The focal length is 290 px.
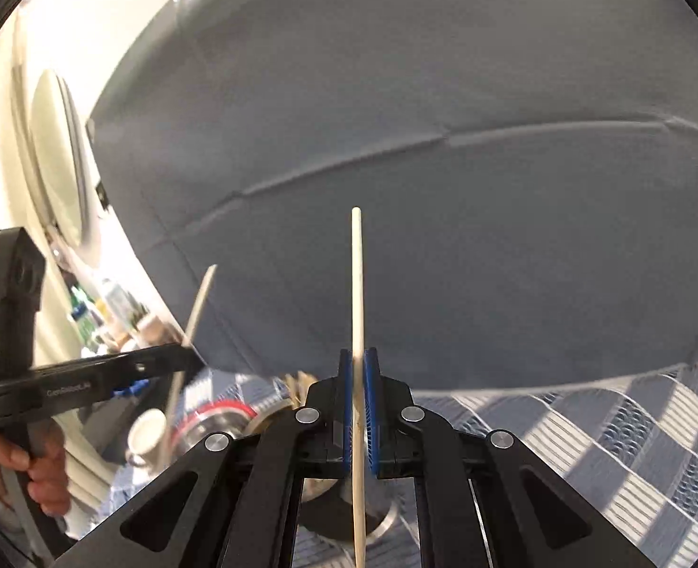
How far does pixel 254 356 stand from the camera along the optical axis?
19.10 inches

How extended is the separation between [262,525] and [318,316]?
1.045 ft

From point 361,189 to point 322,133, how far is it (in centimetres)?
6.1

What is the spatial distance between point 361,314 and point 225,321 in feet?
1.269

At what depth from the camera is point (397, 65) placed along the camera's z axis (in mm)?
172

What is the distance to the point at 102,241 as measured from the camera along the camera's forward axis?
0.522m

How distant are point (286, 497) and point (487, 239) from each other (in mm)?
236

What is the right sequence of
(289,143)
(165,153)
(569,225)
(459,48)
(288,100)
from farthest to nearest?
(165,153) → (289,143) → (288,100) → (569,225) → (459,48)

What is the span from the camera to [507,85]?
0.494 ft

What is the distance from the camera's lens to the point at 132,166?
1.112 feet

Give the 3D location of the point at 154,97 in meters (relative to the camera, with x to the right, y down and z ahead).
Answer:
(-0.252, -0.242, 0.256)

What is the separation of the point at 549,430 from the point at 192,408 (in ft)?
2.021

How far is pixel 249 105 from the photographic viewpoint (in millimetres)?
230

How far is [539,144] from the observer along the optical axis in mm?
166

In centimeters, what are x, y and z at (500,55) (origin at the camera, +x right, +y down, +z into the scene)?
(10.8, -16.4, 13.9)

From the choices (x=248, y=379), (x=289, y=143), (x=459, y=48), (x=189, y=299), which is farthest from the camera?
(x=248, y=379)

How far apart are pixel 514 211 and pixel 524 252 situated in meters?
0.039

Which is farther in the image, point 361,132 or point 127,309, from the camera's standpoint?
point 127,309

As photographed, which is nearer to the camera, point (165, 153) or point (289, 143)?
point (289, 143)

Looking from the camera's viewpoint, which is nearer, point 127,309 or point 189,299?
point 189,299

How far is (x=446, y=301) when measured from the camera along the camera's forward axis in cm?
28.0

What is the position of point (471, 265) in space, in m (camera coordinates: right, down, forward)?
(0.110, -0.017, 0.247)

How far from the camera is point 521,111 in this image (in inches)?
6.21
